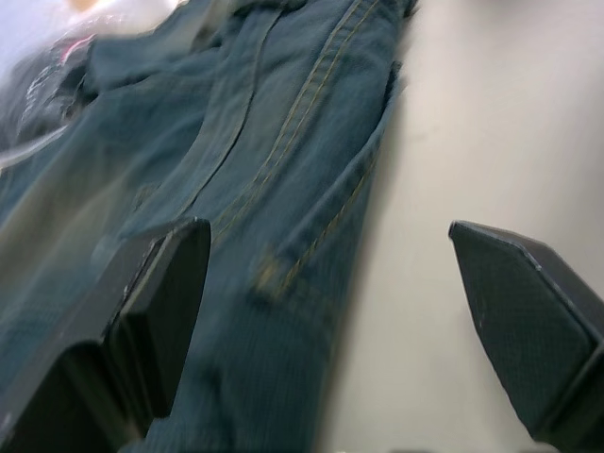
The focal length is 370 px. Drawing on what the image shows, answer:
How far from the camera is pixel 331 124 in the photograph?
0.169m

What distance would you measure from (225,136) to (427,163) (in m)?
0.108

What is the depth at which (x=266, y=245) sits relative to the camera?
5.15 inches

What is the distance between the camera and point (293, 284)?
119mm

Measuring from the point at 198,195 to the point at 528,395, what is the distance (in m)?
0.151

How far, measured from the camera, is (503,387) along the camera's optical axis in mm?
76

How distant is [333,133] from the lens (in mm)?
165

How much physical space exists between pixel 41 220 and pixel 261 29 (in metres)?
0.202

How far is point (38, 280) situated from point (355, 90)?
203 mm

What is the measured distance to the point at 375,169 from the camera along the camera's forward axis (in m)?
0.156

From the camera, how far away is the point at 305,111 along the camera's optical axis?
179 mm

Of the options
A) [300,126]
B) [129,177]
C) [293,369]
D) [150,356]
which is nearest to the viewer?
[150,356]

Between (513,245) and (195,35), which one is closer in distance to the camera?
(513,245)

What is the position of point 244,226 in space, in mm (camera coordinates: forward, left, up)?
(145, 21, 0)

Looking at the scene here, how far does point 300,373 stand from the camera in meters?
0.107

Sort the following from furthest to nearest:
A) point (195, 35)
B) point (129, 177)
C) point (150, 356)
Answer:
point (195, 35) > point (129, 177) > point (150, 356)

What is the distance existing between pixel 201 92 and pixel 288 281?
0.180 m

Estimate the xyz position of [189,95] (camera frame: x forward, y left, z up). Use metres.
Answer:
(0.255, 0.075, 0.089)

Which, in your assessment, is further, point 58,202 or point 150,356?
point 58,202

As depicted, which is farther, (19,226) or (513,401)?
(19,226)

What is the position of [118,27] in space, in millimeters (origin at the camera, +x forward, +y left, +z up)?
(460, 225, 247)

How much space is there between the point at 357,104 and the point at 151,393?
14.9 centimetres

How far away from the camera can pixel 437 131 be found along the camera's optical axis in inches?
6.37
